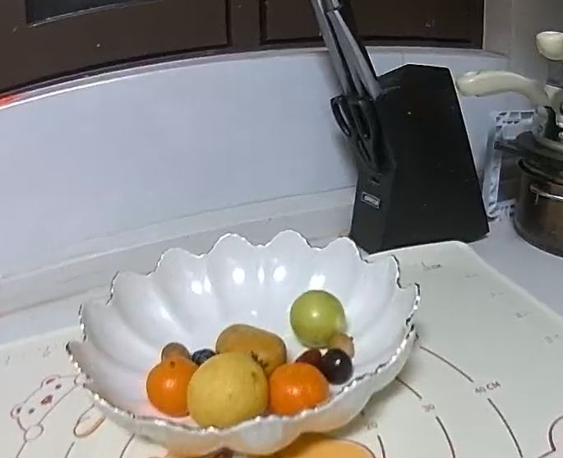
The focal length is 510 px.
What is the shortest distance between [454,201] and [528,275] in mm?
131

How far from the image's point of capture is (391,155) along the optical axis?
56.7 centimetres

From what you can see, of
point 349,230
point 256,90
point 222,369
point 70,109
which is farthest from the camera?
point 349,230

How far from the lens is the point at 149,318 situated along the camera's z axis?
1.553ft

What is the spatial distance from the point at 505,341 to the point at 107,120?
19.73 inches

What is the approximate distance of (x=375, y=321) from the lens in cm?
43.0

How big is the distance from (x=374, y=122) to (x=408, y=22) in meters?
0.270

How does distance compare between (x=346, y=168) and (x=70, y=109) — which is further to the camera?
(x=346, y=168)

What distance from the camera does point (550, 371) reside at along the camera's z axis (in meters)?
0.380

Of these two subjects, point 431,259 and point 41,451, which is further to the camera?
point 431,259

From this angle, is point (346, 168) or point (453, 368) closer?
point (453, 368)

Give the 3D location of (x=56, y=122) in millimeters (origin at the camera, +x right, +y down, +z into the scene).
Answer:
(-270, -134, 556)

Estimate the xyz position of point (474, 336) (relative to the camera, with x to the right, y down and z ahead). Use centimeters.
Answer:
(18.0, 9.9, 44.2)

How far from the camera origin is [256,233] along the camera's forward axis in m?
0.665

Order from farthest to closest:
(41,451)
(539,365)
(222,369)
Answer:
1. (539,365)
2. (41,451)
3. (222,369)

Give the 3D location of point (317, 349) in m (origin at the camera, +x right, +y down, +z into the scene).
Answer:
(0.030, 0.103, 0.428)

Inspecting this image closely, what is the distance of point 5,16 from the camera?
1.795ft

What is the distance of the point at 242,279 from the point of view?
1.682 ft

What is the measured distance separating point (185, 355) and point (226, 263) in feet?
0.425

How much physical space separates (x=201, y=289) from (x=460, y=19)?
0.582 m

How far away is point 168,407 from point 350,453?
0.453ft

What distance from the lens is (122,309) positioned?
456mm

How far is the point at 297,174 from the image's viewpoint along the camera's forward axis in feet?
2.202
